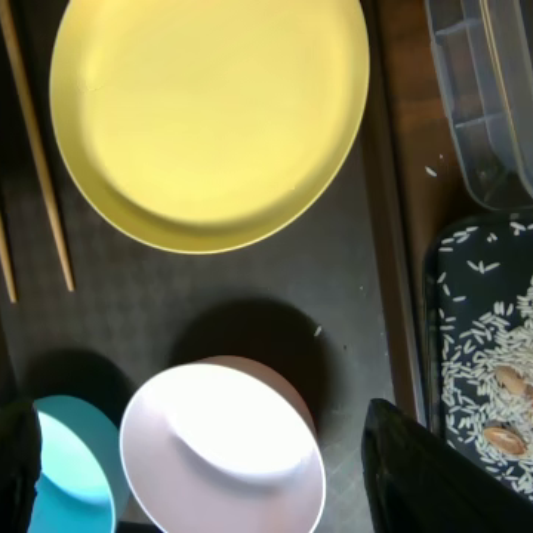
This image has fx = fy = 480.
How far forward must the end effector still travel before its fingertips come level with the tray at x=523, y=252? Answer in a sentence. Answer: Counting only the direction the gripper points, the tray at x=523, y=252 is ahead of the jaw tips by 14.5 centimetres.
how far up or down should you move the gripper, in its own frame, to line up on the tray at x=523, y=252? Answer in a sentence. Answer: The gripper's vertical error to the tray at x=523, y=252, expressed in its own frame, is 2.1 centimetres down.
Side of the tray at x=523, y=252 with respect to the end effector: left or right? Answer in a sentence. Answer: Compared with the jaws, the tray at x=523, y=252 is off to the right.
